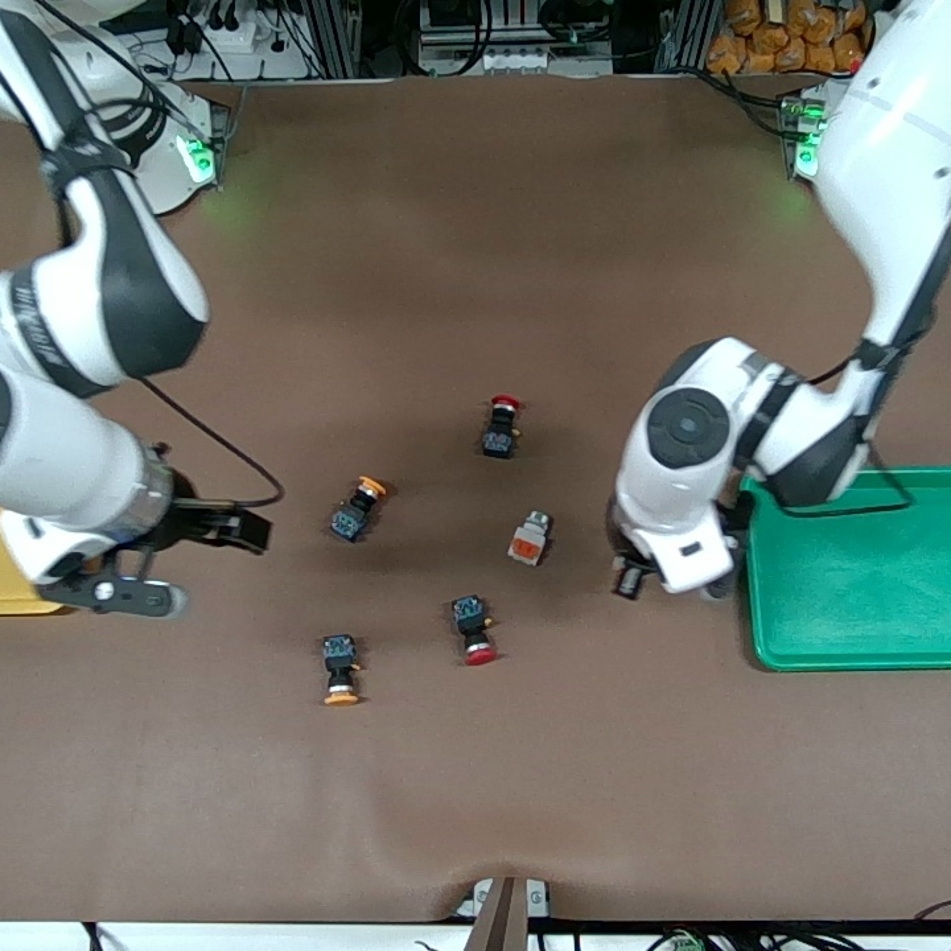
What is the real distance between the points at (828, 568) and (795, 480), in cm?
40.0
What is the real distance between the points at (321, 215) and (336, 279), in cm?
11.6
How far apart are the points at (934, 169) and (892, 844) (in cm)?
73.2
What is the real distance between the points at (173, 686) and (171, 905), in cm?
24.1
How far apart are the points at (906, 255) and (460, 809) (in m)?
0.735
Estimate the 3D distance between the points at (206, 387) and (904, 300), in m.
0.879
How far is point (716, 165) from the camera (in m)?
1.298
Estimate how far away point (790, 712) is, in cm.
102.2
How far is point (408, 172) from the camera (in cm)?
128.7
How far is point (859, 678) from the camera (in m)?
1.028
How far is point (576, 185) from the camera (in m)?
1.277
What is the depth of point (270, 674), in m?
1.046
